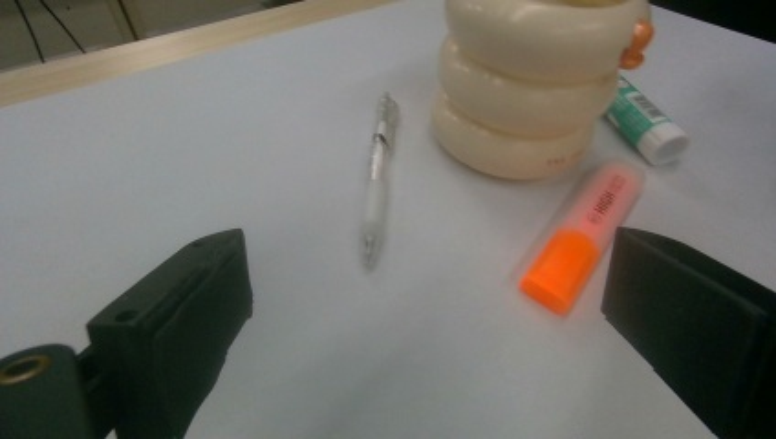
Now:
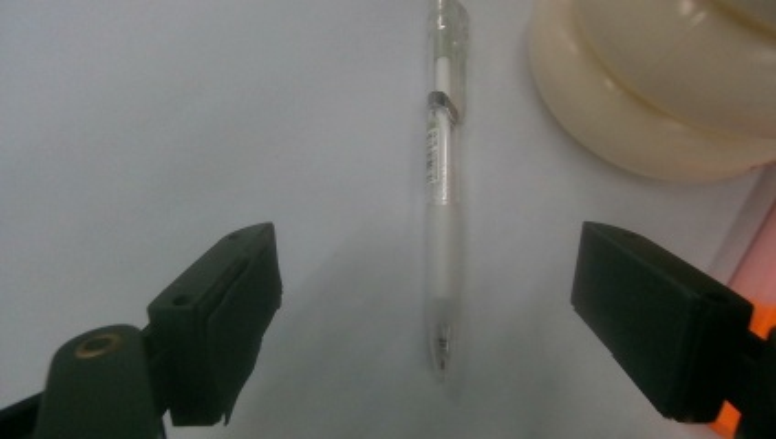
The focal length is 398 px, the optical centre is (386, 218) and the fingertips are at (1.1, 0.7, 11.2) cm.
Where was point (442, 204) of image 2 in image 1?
[374, 179]
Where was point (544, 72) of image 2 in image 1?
[442, 133]
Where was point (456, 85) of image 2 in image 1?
[389, 134]
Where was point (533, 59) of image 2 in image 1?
[435, 130]
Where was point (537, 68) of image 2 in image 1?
[438, 133]
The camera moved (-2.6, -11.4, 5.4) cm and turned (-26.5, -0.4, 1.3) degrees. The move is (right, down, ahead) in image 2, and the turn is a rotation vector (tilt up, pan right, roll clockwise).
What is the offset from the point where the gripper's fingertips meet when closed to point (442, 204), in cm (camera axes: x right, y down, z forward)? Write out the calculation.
In image 1: (374, 179)
Lens distortion: small
With the camera's turn undone = (374, 179) rotated by (26.5, 0.4, -1.3) degrees = (372, -31)
Disparity in y = -31 - 204 = -235 px
Pixels from centre = -31 - 218 = -249 px
Depth = (focal length × move down - pixels from centre × move ahead) / disparity = (398 × (-11.4) - (-249) × 5.4) / (-235) = (-4537.2 - (-1344.6)) / (-235) = -3192.6 / (-235) = 13.6 cm
Right of the camera = (x - centre x) × depth / focal length = (442 - 386) × 13.6 / 398 = 1.9 cm
Down from the camera = (y - centre y) × depth / focal length = (204 - 218) × 13.6 / 398 = -0.5 cm
From the fingertips = (right, down, depth) - fingertips = (1.9, -0.5, 13.6) - (1.1, 0.7, 11.2) = (0.8, -1.2, 2.4) cm
Is that point where the fingertips would close? no
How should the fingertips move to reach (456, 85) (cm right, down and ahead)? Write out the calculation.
In image 1: (389, 134)
Lens distortion: small
With the camera's turn undone = (389, 134) rotated by (26.5, 0.4, -1.3) degrees = (388, -98)
Disparity in y = -98 - 85 = -183 px
Pixels from centre = -98 - 218 = -316 px
Depth = (focal length × move down - pixels from centre × move ahead) / disparity = (398 × (-11.4) - (-316) × 5.4) / (-183) = (-4537.2 - (-1706.4)) / (-183) = -2830.8 / (-183) = 15.5 cm
Right of the camera = (x - centre x) × depth / focal length = (456 - 386) × 15.5 / 398 = 2.7 cm
Down from the camera = (y - centre y) × depth / focal length = (85 - 218) × 15.5 / 398 = -5.2 cm
From the fingertips = (right, down, depth) - fingertips = (2.7, -5.2, 15.5) - (1.1, 0.7, 11.2) = (1.6, -5.9, 4.3) cm
Is that point where the fingertips would close? no
